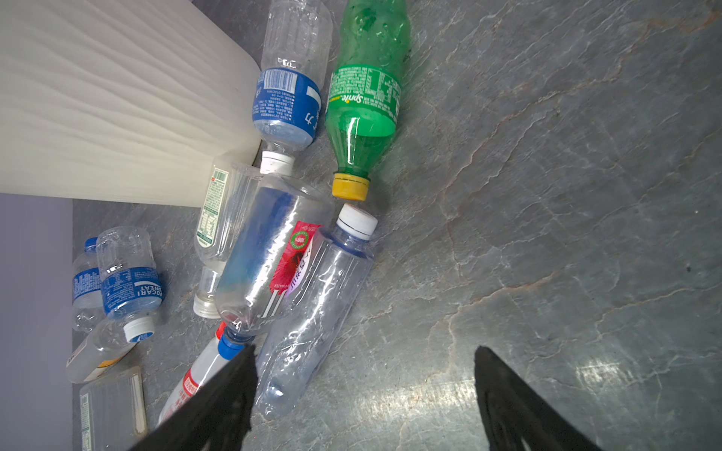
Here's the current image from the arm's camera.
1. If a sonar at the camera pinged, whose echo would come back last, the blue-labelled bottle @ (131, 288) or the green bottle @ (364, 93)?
the blue-labelled bottle
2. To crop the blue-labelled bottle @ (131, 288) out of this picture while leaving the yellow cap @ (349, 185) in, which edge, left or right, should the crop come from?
left
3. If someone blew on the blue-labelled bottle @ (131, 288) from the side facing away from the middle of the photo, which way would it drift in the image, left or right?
right
